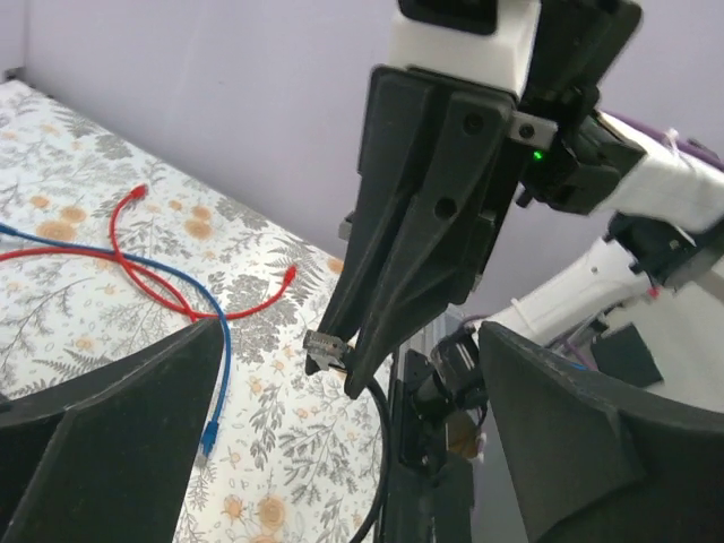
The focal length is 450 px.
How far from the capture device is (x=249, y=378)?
0.524 meters

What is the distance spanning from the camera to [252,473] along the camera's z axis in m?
0.447

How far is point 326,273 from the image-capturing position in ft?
2.439

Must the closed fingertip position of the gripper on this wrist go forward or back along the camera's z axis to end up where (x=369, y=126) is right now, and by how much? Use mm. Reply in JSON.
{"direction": "forward", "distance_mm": 32}

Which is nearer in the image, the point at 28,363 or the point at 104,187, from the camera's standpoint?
the point at 28,363

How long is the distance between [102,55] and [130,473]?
31.32 inches

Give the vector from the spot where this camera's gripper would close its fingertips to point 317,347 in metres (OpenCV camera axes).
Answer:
(-0.012, 0.009, 0.016)

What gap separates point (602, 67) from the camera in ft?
0.785

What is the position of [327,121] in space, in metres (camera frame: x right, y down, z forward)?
(-0.040, -0.241, 0.695)

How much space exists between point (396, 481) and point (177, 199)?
50.8 centimetres

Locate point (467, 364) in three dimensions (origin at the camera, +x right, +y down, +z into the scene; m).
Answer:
(0.138, 0.108, 0.535)

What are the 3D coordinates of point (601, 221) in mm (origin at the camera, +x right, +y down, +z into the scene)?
(415, -91, 736)

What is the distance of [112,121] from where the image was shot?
74.5 cm

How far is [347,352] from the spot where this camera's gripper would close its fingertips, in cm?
2.2

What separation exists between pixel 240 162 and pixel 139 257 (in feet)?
0.884

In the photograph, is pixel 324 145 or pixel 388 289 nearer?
pixel 388 289

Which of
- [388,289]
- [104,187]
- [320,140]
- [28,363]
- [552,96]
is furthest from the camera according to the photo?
[320,140]

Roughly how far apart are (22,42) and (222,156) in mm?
347

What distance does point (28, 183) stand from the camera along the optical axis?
0.555 meters

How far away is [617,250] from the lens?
0.465m

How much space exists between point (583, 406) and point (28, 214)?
2.050 feet

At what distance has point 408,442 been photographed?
1.867ft

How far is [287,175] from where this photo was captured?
0.755 meters

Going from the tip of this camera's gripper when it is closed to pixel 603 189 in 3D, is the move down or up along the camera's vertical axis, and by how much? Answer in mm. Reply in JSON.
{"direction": "up", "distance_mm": 73}

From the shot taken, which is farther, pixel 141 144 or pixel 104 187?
pixel 141 144

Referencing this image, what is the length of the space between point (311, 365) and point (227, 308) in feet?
1.422

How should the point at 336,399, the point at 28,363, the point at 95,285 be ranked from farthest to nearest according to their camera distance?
the point at 336,399 → the point at 95,285 → the point at 28,363
